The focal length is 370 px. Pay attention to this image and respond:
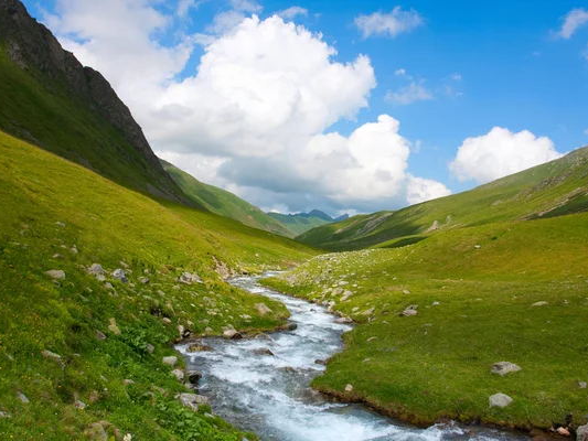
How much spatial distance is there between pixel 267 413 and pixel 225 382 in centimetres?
404

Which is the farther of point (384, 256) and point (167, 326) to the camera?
point (384, 256)

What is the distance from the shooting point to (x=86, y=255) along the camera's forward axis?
99.0ft

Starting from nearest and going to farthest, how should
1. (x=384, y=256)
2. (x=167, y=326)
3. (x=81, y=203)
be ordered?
(x=167, y=326)
(x=81, y=203)
(x=384, y=256)

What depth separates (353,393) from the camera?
2184cm

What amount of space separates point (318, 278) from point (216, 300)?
2665 centimetres

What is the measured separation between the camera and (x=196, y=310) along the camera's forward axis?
32.0 m

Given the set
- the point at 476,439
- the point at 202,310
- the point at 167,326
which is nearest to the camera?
the point at 476,439

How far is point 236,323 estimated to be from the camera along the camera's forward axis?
32.8 metres

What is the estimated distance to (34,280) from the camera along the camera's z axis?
2053 centimetres

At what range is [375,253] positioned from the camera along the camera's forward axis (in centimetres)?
7802

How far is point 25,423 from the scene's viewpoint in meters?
10.9

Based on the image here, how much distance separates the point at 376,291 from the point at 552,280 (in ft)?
64.4

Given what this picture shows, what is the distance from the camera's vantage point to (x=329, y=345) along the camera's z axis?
3113cm

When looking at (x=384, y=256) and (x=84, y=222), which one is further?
(x=384, y=256)

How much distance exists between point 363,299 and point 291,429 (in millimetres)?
25939

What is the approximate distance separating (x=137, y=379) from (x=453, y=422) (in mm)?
15970

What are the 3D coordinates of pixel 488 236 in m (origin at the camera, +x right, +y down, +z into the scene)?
(31.60, 2.63, 59.34)

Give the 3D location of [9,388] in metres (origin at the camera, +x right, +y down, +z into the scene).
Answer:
(-9.20, 5.45, 12.08)

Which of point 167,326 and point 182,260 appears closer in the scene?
point 167,326

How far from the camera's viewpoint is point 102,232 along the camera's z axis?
3847 centimetres

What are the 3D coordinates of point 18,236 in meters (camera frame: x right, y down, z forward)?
(-18.91, 1.11, 25.61)

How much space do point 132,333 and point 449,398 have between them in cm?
1873
